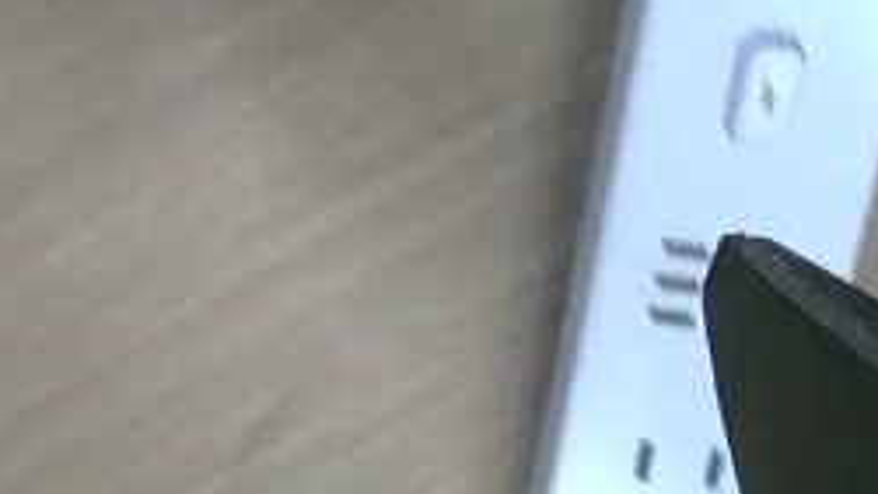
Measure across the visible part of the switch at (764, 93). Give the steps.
True size: about 1.9 cm
Edge pixels: (752, 146), (778, 34)
Size in pixels = sqrt((778 - 752)^2 + (146 - 34)^2) = 115 px
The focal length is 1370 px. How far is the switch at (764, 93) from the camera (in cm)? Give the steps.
Depth = focal length * true size / size in pixels = 1370 * 1.9 / 115 = 22.6 cm
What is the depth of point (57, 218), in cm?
26.6
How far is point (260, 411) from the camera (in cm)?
27.6
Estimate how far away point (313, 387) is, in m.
0.274
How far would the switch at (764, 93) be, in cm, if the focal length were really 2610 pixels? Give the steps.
Depth = focal length * true size / size in pixels = 2610 * 1.9 / 115 = 43.1 cm
